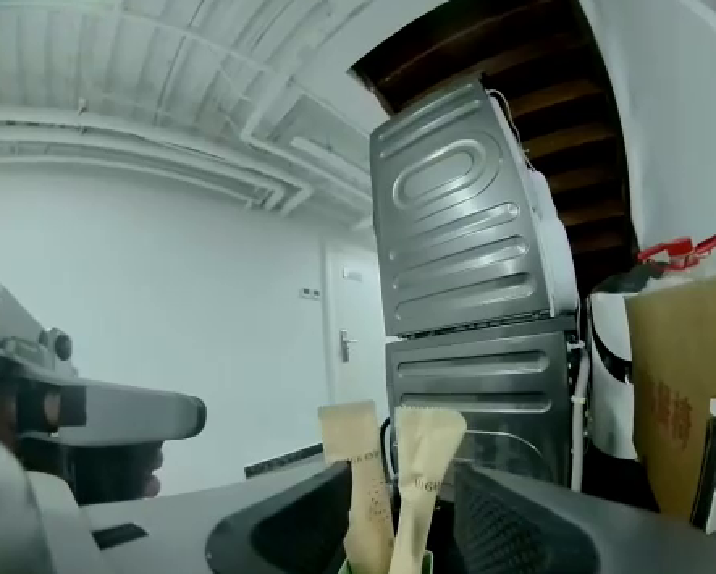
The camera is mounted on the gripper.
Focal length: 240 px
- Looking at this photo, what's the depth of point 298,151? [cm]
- 178 centimetres or so.
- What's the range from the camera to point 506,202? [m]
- 0.53 metres or so.
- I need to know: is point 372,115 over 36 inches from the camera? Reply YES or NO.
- YES
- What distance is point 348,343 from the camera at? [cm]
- Estimated at 245 centimetres.
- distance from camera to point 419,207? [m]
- It's about 0.72 metres away.
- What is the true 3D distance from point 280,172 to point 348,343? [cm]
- Roughly 164 centimetres in a straight line.
